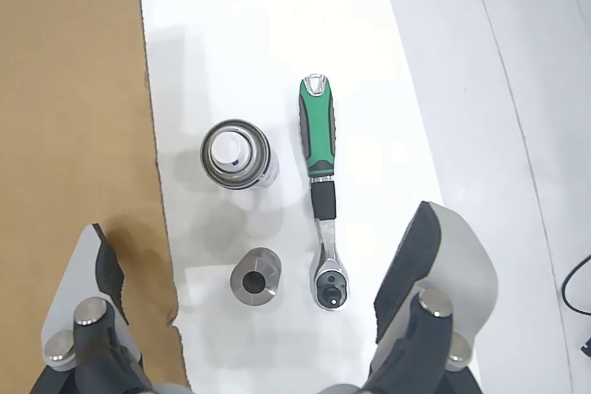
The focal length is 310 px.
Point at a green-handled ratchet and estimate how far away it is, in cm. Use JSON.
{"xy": [318, 130], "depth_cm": 25.1}
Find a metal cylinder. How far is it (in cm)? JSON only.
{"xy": [256, 277], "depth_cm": 23.8}
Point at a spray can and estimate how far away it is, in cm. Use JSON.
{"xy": [238, 158], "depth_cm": 18.1}
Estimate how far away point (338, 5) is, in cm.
27.2
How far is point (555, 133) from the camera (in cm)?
81.5
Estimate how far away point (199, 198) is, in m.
0.29
